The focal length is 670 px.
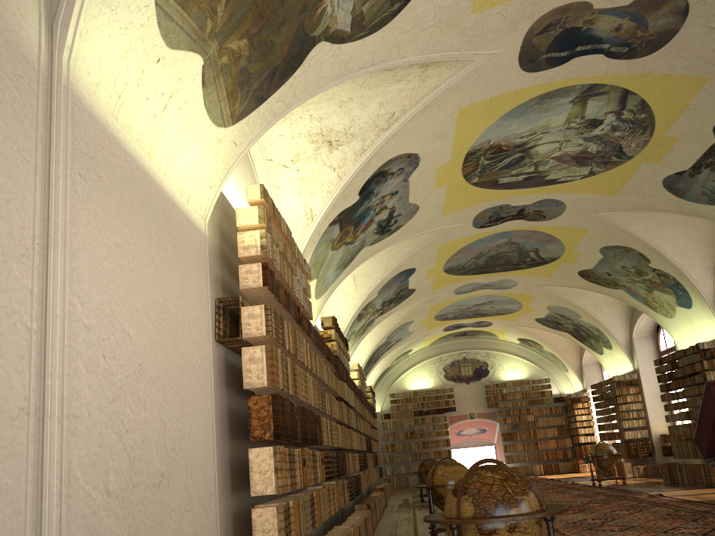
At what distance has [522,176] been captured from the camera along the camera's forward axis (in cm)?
1551

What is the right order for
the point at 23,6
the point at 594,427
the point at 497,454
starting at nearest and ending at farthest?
the point at 23,6 < the point at 594,427 < the point at 497,454

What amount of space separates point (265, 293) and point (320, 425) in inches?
144

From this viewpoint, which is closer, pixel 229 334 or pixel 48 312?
pixel 48 312

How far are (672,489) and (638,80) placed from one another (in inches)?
475

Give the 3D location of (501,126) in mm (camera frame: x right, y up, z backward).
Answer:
(2738, 2679, -12880)

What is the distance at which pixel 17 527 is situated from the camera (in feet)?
11.0

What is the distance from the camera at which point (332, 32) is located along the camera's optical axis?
308 inches

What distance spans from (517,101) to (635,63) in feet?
6.48

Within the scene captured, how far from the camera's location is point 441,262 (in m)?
20.9

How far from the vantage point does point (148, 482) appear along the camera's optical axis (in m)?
4.88

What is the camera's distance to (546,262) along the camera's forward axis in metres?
22.3

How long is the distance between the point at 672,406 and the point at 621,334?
19.9 feet

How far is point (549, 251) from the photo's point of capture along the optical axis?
21.2 m

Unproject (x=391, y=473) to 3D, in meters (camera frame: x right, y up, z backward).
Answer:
(1.78, -10.61, -34.36)

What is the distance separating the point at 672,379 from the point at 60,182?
20.8m

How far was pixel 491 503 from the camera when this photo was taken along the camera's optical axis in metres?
5.58

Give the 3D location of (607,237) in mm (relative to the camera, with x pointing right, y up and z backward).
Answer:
(7081, 863, -19136)

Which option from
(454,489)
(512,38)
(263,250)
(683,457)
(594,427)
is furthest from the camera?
(594,427)

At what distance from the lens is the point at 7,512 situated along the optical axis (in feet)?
10.8

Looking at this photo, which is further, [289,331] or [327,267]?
[327,267]

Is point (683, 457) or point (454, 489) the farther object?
point (683, 457)

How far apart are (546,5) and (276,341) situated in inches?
237
